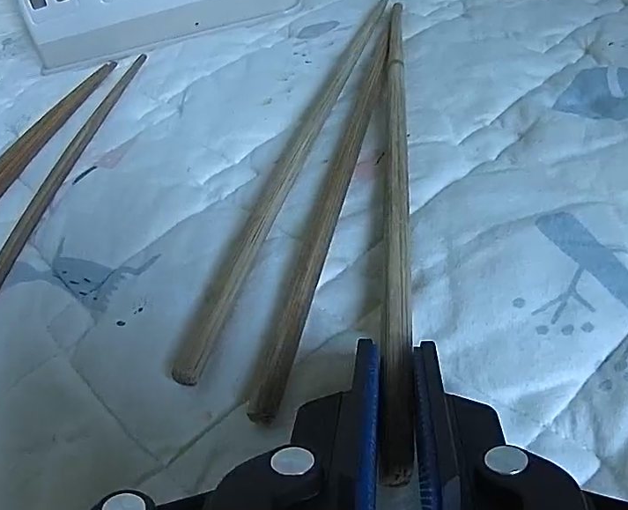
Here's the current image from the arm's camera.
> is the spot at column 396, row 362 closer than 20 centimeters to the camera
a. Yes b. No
a. Yes
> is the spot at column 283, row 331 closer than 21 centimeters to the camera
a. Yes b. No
a. Yes
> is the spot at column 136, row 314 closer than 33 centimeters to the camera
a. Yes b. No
a. Yes
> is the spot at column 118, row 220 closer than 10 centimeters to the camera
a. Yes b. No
b. No
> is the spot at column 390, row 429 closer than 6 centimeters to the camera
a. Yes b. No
b. No
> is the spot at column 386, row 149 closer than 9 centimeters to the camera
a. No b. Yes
a. No
